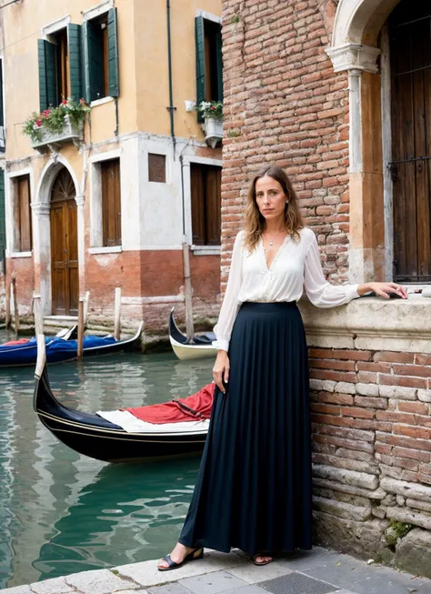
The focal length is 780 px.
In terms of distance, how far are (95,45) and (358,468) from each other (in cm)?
1177

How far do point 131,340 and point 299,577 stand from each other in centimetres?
965

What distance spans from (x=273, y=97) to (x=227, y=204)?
97 cm

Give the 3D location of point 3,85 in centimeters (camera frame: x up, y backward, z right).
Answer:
(422, -1555, -424)

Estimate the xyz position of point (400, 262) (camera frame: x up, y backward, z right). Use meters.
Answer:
(0.26, -5.83, 1.39)

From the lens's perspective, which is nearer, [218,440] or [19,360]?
[218,440]

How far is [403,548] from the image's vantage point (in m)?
2.69

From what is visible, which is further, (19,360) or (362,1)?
(19,360)

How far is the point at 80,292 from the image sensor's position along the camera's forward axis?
540 inches

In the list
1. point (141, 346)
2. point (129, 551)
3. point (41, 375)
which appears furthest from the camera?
point (141, 346)

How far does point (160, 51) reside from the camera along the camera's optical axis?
12773 mm

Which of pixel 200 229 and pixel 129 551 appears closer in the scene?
pixel 129 551

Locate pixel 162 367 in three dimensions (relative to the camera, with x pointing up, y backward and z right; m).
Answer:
(-1.01, -11.06, -0.76)

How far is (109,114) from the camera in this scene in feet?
42.4

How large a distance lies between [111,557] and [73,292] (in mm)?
10870

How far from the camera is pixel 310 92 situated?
5.98 metres

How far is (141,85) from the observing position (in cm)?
1246

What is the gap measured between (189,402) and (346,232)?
5.70ft

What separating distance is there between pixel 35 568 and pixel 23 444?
2.84 metres

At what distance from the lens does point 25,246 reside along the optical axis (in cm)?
1568

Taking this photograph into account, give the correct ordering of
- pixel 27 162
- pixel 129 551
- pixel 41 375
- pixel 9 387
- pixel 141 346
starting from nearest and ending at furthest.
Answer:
pixel 129 551 < pixel 41 375 < pixel 9 387 < pixel 141 346 < pixel 27 162

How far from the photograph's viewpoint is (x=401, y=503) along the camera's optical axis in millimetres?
2742

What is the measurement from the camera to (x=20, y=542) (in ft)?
13.6
